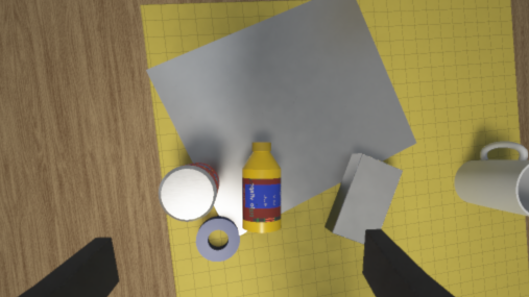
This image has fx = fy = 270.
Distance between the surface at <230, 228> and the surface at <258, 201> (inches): 2.9
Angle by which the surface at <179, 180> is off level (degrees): 0
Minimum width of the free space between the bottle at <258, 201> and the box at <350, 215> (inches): 3.2
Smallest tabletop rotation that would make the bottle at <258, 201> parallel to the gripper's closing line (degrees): 88
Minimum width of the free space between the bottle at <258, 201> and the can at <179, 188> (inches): 1.3
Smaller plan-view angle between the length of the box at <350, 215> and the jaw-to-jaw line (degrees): 67
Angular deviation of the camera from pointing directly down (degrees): 8
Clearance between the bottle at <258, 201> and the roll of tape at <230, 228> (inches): 0.4
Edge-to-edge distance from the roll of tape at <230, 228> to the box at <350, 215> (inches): 5.7
